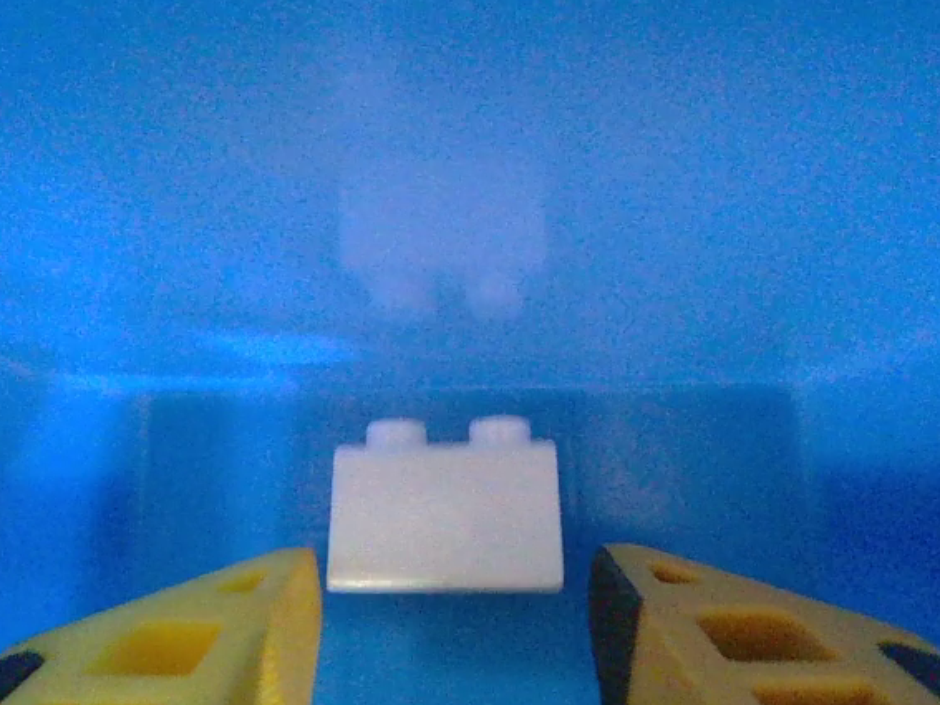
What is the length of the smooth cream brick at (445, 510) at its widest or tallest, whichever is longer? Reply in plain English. At its longest, the smooth cream brick at (445, 510) measures roughly 1.4in.
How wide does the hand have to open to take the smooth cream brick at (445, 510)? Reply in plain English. The span of the smooth cream brick at (445, 510) from edge to edge is 0.8in.
